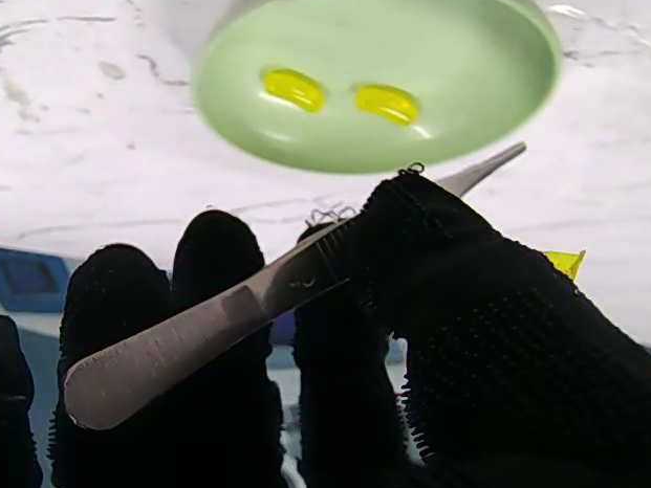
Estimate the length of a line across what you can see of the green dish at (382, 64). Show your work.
Physical size ≈ 9.4 cm
Edge pixels: (195, 95), (554, 31)
Apparent size = √((554 - 195)² + (95 - 31)²) = 365 px
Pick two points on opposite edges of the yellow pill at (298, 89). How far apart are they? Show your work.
Physical size ≈ 2.1 cm
Edge pixels: (265, 75), (323, 101)
Apparent size = √((323 - 265)² + (101 - 75)²) = 64 px
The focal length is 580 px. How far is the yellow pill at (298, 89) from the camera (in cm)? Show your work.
Depth = focal length · physical size / apparent size = 580 · 2.1 / 64 = 19.0 cm
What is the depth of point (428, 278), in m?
0.076
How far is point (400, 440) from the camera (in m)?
0.123
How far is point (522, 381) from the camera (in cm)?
6.5
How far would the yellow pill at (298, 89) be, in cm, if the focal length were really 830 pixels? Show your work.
Depth = focal length · physical size / apparent size = 830 · 2.1 / 64 = 27.2 cm
